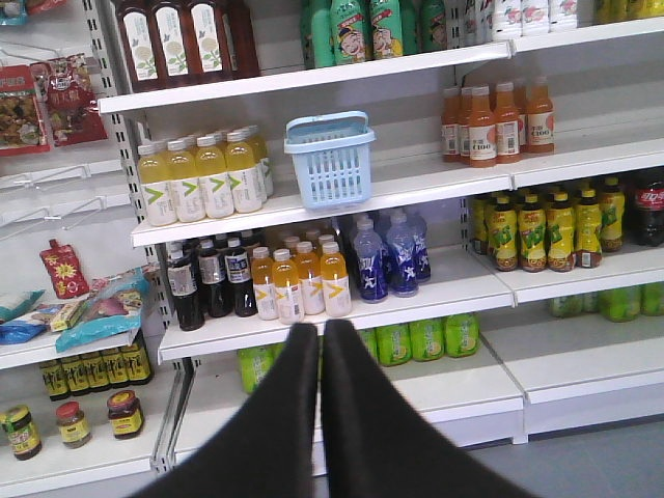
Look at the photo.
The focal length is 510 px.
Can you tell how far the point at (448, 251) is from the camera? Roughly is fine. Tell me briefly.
Seen from the camera, the point at (448, 251) lies at a depth of 158 cm.
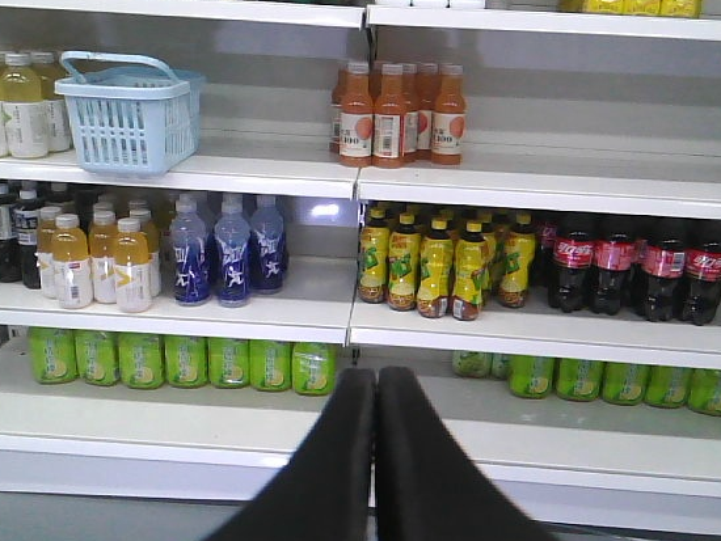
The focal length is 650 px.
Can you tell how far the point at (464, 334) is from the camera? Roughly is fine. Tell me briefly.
Seen from the camera, the point at (464, 334) lies at a depth of 127 cm.
